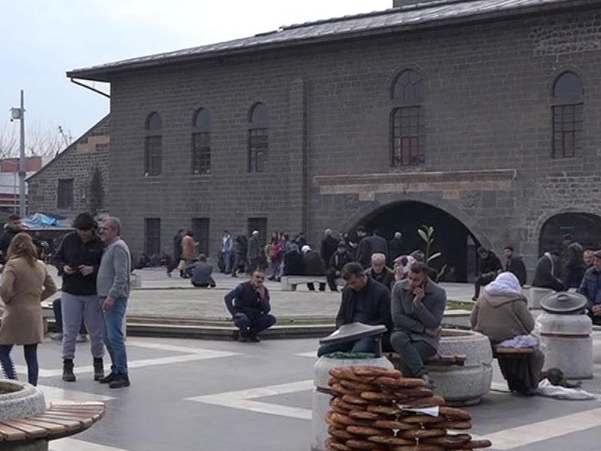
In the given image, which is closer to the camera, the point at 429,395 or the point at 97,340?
the point at 429,395

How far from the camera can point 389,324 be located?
9605mm

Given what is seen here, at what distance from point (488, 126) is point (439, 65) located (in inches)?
102

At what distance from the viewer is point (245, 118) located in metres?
38.2

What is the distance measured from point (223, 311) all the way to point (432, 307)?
10.4 metres

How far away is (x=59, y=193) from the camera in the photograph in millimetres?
46836

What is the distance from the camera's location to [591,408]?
1007cm

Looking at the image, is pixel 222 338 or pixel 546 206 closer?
pixel 222 338

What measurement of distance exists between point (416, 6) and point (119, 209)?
45.7 feet

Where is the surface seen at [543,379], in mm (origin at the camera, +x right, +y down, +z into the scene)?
(2491, 1572, 11094)

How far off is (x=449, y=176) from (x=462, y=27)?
14.7 feet

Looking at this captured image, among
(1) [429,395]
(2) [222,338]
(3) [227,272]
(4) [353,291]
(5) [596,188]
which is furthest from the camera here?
(3) [227,272]

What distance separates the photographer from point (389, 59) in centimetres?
3408

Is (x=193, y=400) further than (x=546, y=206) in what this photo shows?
No

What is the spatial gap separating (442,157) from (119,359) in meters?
22.8

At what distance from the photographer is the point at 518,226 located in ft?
102

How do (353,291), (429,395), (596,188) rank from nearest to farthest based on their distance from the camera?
(429,395) < (353,291) < (596,188)

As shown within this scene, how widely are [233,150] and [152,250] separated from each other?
232 inches

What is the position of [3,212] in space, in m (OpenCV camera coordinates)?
(-15.65, -0.70, 56.89)

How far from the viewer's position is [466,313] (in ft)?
62.8

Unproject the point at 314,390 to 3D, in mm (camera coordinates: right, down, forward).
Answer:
(106, 1204, 7909)

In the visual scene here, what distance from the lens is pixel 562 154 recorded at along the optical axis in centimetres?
3041

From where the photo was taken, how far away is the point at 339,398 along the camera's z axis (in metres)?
4.86
